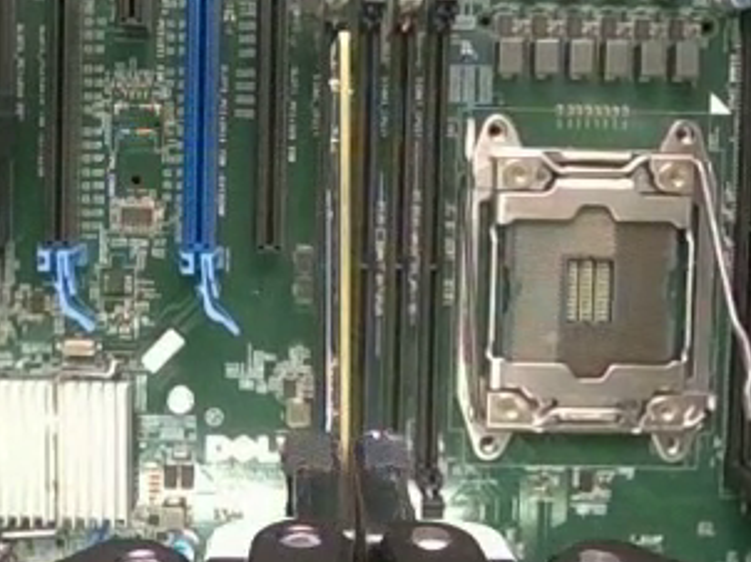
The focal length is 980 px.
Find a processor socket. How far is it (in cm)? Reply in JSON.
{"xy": [588, 287], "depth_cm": 29.0}
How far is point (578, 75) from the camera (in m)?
0.29
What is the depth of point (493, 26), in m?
0.29
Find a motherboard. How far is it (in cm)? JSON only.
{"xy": [142, 138], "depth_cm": 29.1}
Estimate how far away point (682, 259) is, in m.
0.29
